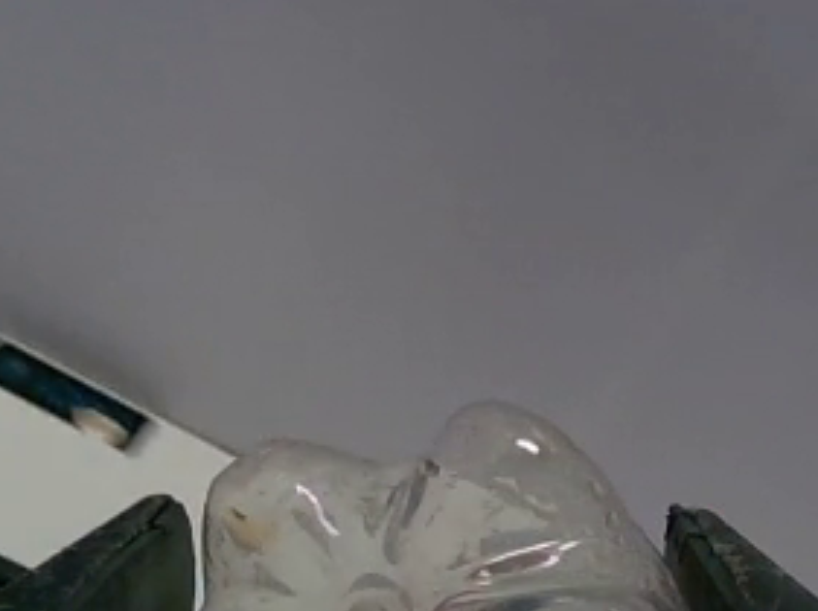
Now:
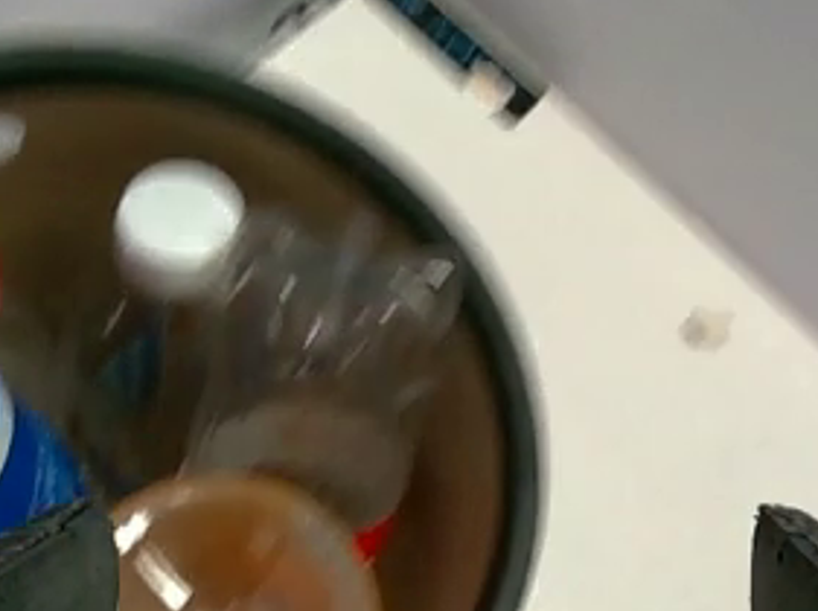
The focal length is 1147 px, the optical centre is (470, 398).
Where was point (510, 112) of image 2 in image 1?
[122, 446]
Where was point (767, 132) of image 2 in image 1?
[344, 410]
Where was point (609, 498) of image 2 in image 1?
out of view
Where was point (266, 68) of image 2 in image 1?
out of view
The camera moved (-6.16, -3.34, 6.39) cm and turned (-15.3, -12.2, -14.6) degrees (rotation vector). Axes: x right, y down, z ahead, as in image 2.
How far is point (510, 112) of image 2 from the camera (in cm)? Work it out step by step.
Match in image 1: (122, 446)
Lens distortion: small
Without the rotation = (122, 446) rotated by (15.3, 12.2, 14.6) degrees = (406, 83)
Shift in x = 406 - 510 = -104 px
Pixels from centre = 406 - 470 = -64 px
Depth = (focal length * move right - pixels from centre * move ahead) / shift = (1147 * (-6.16) - (-64) * 6.39) / (-104) = (-7065.52 - (-408.96)) / (-104) = -6656.56 / (-104) = 64.0 cm
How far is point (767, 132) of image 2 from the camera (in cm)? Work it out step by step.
Match in image 1: (344, 410)
Lens distortion: small
Without the rotation = (344, 410) rotated by (15.3, 12.2, 14.6) degrees = (629, 97)
Shift in x = 629 - 767 = -138 px
Pixels from centre = 629 - 470 = 159 px
Depth = (focal length * move right - pixels from centre * move ahead) / shift = (1147 * (-6.16) - 159 * 6.39) / (-138) = (-7065.52 - 1016.01) / (-138) = -8081.53 / (-138) = 58.6 cm
